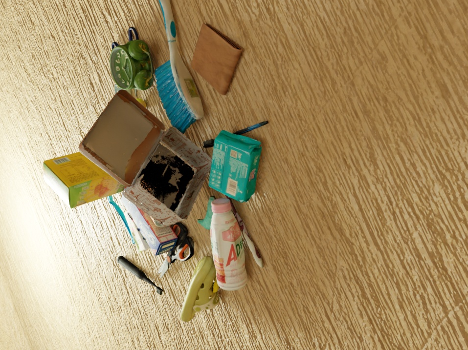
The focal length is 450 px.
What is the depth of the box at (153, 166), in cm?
93.3
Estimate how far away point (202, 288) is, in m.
1.038
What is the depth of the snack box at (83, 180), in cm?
122.5
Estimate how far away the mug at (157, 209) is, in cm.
113.8
